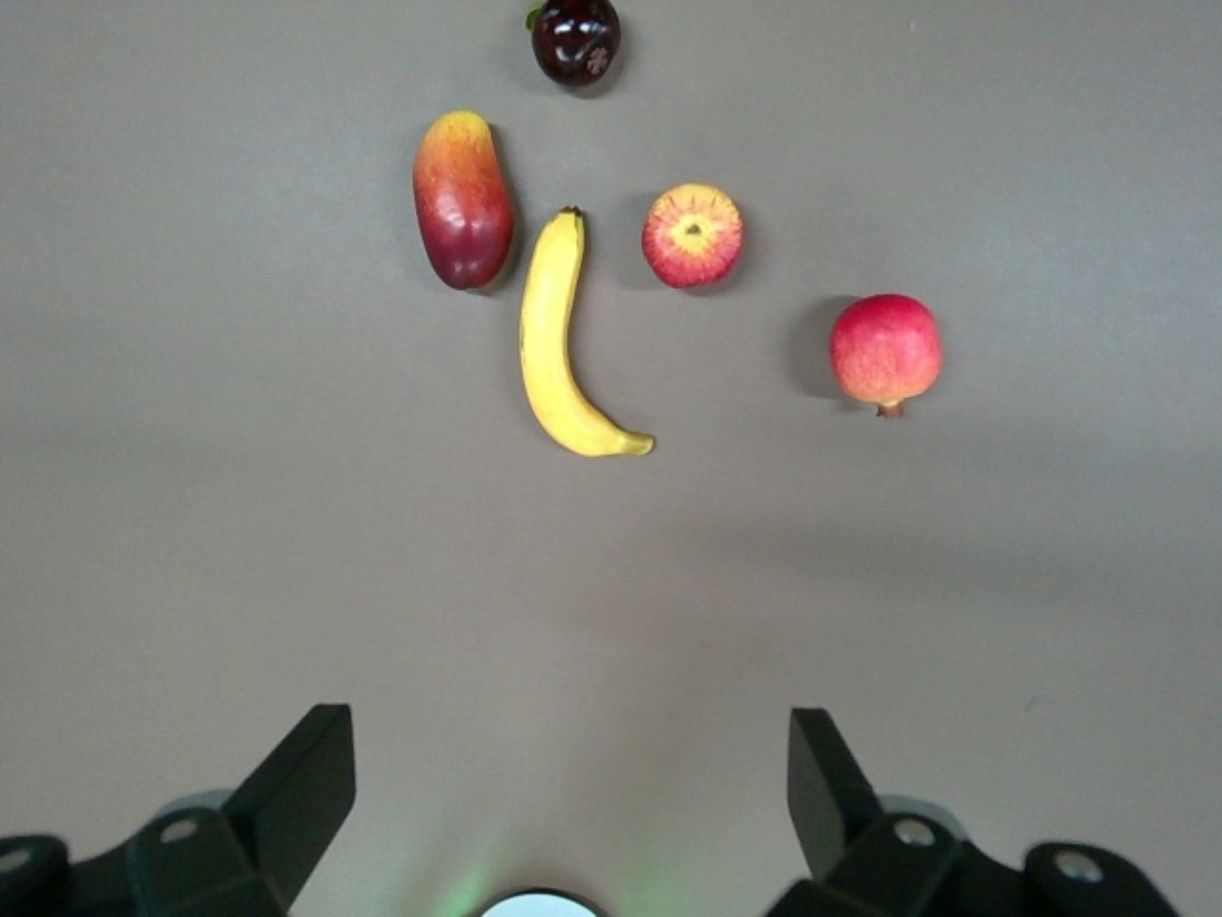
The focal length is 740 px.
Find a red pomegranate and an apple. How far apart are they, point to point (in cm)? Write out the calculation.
Red pomegranate: pixel (884, 339), depth ≈ 49.7 cm
Apple: pixel (694, 224), depth ≈ 49.1 cm
Gap in the image plane ≈ 14.9 cm
Depth gap = 49.7 − 49.1 = 0.6 cm
Distance = √(gap in the image plane² + depth gap²) = √(14.9² + 0.6²) = 14.9 cm
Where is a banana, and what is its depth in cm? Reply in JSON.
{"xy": [562, 409], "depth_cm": 55.3}
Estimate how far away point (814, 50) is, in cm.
51.9
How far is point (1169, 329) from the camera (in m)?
0.55
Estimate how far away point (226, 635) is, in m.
0.65
